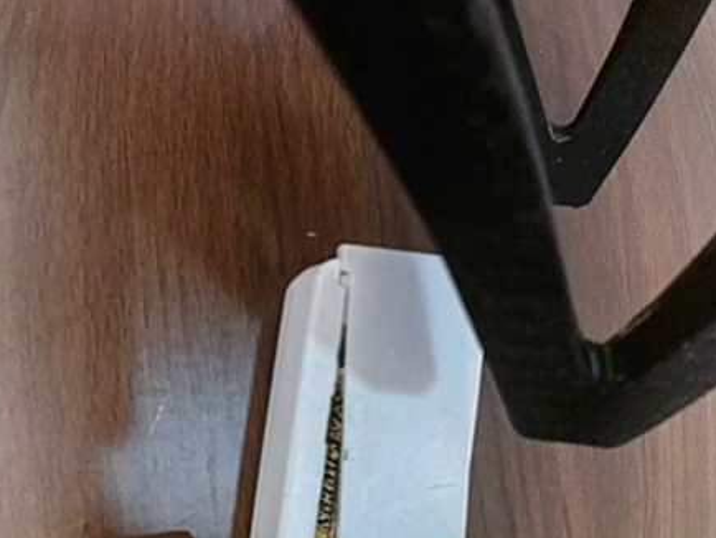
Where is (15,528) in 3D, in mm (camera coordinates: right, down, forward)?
(-63, 48, 82)

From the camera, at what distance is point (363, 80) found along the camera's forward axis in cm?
3.2

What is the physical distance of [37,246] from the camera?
93 millimetres

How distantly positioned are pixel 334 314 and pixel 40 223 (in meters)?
0.059

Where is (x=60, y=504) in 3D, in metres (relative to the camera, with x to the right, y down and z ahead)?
(-0.054, 0.043, 0.086)

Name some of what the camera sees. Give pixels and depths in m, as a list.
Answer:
- small white cover plate (411, 421): 0.093 m

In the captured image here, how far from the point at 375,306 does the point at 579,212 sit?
84mm

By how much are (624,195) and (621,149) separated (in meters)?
0.070

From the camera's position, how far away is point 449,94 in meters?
0.032

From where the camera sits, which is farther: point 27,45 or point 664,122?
point 664,122

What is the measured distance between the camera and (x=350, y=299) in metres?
0.094

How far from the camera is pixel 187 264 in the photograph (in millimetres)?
104

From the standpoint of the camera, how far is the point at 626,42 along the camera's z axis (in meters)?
0.086

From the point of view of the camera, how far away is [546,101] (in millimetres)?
153

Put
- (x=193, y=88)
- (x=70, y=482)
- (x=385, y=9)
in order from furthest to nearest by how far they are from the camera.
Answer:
1. (x=193, y=88)
2. (x=70, y=482)
3. (x=385, y=9)

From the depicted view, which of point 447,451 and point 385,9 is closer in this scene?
point 385,9

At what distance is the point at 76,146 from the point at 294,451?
0.235 ft

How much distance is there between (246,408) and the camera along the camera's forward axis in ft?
0.341
